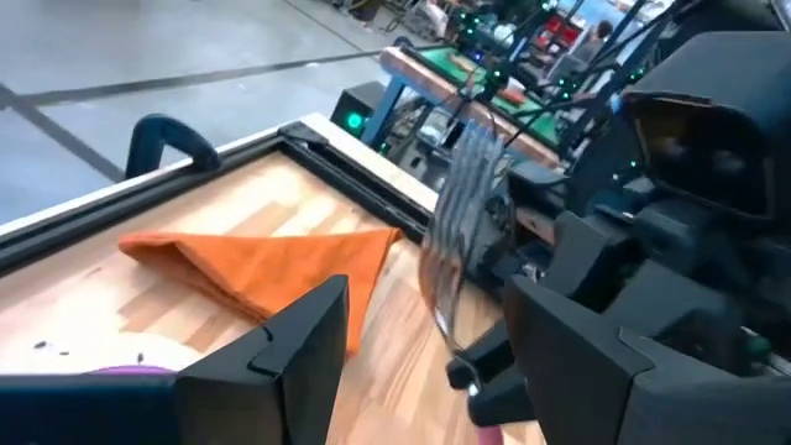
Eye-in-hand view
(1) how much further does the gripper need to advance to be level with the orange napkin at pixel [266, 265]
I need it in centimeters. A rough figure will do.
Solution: 26cm.
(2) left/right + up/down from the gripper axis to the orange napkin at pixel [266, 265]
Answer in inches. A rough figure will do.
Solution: Left by 6in and down by 4in.
